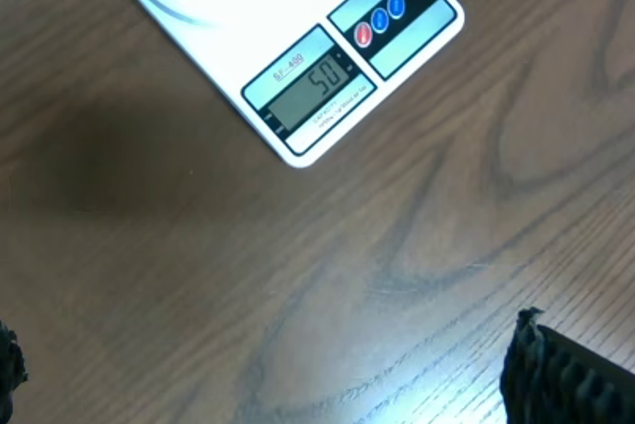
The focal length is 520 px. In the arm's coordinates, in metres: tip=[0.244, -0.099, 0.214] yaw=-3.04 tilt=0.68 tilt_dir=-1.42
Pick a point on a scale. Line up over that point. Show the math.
Scale: pixel (308, 34)
Going straight down, the gripper lands at: (276, 308)
Gap right in the picture ≈ 0.019 m
Gap up in the picture ≈ 0.166 m
Picture right, in the arm's axes = (cos(yaw), sin(yaw)) = (cos(-3.04), sin(-3.04)) = (-0.995, -0.101)
Picture up, in the arm's axes = (-sin(yaw), cos(yaw)) = (0.101, -0.995)
Move = gap right × picture right + gap up × picture up = 0.019 × (-0.995, -0.101) + 0.166 × (0.101, -0.995) = (-0.002, -0.167) m
Goal = tip + move = (0.244, -0.099) + (-0.002, -0.167) = (0.242, -0.266) m
Length of the move = √((-0.002)² + (-0.167)²) = 0.167 m
Already lined up (within 0.02 m)? 0.167 ≥ 0.02, so no
